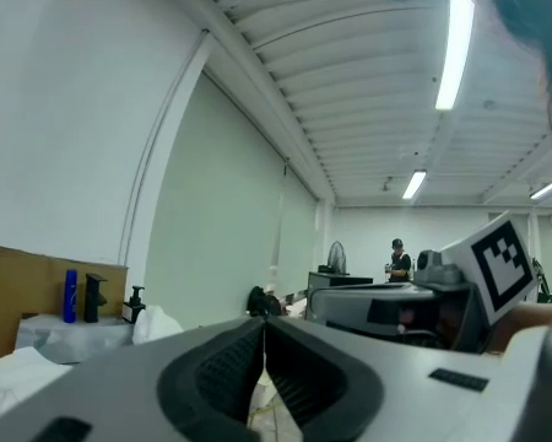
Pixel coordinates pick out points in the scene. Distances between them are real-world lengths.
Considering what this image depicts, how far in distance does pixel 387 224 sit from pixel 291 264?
275.7 cm

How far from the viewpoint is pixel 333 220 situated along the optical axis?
456.5cm

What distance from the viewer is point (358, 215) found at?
438.4 cm

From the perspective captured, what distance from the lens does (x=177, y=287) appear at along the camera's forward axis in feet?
3.486

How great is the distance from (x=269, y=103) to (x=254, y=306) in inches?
84.09

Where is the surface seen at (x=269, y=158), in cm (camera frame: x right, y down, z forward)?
(-8.1, -78.8, 227.9)

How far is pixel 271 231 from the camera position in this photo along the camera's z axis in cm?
231.5

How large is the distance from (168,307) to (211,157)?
1.142 metres

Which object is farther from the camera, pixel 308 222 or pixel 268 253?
pixel 308 222

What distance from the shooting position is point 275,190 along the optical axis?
7.870ft

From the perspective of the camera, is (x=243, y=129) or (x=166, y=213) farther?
(x=243, y=129)

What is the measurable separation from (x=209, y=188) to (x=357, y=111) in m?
1.961

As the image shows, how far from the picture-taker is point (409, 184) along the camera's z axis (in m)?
2.780

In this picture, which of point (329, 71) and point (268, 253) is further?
point (268, 253)

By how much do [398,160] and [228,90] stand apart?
2807 mm

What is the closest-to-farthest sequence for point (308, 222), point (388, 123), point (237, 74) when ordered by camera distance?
point (237, 74), point (388, 123), point (308, 222)

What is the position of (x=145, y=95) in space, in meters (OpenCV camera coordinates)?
(-0.649, -0.648, 0.704)

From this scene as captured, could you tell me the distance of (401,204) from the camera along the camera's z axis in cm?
397.9

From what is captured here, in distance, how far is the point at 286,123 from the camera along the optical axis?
207.1 centimetres

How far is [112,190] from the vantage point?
23.95 inches

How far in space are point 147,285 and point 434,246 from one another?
16.529 feet

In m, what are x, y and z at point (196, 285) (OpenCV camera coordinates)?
(-0.572, 0.469, 1.223)

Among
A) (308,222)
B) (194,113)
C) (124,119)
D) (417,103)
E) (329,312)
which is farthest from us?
(308,222)
